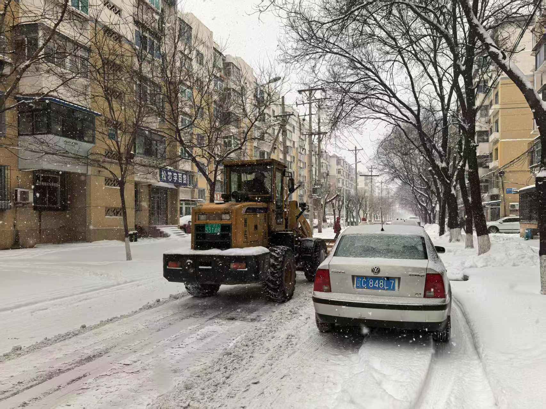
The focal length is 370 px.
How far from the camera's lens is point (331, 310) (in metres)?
4.50

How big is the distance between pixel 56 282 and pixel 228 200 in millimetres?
4968

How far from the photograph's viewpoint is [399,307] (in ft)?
13.8

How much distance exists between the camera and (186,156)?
28094 millimetres

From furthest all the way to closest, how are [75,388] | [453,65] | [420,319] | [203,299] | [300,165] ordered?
[300,165] > [453,65] > [203,299] > [420,319] > [75,388]

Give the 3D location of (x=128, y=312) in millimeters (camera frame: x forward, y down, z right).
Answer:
(6445, 1877, -2507)

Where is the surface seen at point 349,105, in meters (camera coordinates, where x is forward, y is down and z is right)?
(14.87, -3.98, 3.04)

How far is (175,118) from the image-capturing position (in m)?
13.8

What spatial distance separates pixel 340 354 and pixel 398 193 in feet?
245

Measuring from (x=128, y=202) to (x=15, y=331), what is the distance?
19.5 meters

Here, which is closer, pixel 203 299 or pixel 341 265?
pixel 341 265

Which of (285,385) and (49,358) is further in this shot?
(49,358)

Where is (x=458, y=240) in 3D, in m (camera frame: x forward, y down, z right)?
(19.14, 1.86, 9.55)

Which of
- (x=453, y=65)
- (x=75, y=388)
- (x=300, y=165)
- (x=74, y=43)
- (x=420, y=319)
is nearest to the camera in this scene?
(x=75, y=388)

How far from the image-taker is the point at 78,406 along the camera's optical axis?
3.21 m

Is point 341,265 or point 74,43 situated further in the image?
point 74,43

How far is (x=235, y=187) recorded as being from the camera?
314 inches

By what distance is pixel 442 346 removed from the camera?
4547 mm

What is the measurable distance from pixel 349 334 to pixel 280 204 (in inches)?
142

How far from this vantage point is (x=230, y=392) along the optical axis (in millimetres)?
3439

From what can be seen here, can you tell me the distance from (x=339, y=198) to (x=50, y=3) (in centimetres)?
4734

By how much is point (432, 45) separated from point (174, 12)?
33.7 feet

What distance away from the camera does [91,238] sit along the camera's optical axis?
20.8 metres
